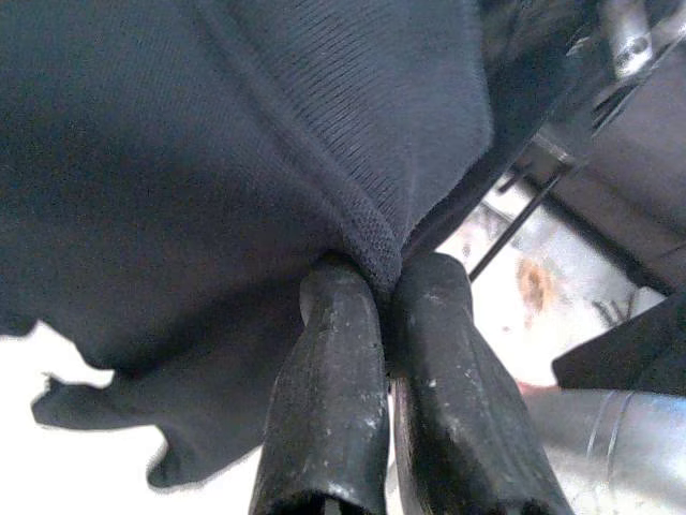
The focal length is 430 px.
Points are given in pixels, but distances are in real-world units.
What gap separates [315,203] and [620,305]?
4.551 feet

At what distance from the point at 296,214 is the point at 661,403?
36.0cm

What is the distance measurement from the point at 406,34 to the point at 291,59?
0.028 meters

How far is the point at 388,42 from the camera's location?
8.7 centimetres

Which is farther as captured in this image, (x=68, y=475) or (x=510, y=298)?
(x=510, y=298)

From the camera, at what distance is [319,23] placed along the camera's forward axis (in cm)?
7.9

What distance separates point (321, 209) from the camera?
8.2cm

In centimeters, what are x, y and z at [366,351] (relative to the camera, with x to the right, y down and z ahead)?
(0.3, 1.3, 6.2)

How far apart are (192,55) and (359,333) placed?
61mm

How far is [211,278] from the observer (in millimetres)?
110

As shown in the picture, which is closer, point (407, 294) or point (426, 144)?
point (407, 294)

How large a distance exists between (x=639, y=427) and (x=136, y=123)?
0.368 metres

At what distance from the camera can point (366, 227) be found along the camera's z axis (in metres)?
0.080

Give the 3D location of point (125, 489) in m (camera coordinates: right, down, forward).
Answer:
(-0.313, 0.333, 0.615)

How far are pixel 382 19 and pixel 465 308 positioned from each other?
59 millimetres

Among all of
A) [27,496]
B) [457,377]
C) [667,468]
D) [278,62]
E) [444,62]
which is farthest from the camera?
[27,496]

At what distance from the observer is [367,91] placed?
0.084 m

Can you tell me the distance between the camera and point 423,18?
0.093m

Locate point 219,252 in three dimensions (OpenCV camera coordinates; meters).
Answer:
(-0.029, -0.002, 0.101)

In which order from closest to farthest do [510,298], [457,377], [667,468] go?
[457,377]
[667,468]
[510,298]

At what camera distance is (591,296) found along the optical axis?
118.2 centimetres

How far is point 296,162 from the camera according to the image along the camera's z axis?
0.081 metres
